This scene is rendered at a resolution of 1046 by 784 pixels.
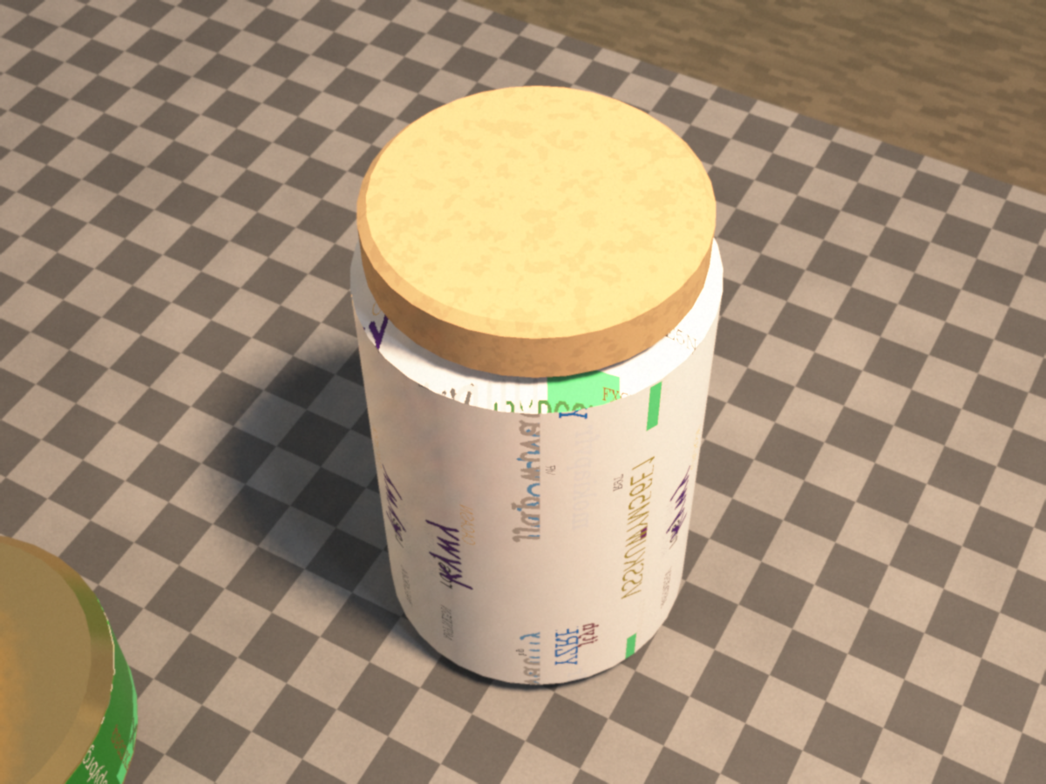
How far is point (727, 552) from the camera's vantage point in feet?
1.279

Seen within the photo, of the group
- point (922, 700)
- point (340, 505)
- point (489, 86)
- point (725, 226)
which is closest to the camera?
point (922, 700)

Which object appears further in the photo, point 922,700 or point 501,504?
point 922,700

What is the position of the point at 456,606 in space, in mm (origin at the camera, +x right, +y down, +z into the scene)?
(-15, 50, 340)

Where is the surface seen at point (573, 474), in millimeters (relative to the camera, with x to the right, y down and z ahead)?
(10, 16, 293)

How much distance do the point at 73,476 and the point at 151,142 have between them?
13.8cm

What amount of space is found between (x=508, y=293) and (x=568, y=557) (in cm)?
7.3

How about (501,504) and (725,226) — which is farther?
(725,226)

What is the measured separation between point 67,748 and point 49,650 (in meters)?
0.025

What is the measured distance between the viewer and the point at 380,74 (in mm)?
516

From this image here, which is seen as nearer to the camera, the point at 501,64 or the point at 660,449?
the point at 660,449

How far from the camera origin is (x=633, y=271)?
27.2cm

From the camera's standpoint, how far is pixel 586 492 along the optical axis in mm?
299

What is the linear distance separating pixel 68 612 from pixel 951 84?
5.649ft

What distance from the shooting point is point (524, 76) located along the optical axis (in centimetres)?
51.4

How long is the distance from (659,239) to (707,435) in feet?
0.479

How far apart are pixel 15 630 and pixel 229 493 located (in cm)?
8.0

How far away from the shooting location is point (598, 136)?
29.5 cm

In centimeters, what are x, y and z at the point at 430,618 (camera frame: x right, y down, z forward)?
(-2.2, 5.5, 35.5)

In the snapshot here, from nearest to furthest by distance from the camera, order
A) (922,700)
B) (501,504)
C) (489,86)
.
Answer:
(501,504) < (922,700) < (489,86)

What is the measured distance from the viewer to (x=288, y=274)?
455mm

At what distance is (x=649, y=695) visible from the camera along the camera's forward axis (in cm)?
36.4

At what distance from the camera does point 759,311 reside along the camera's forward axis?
444 mm
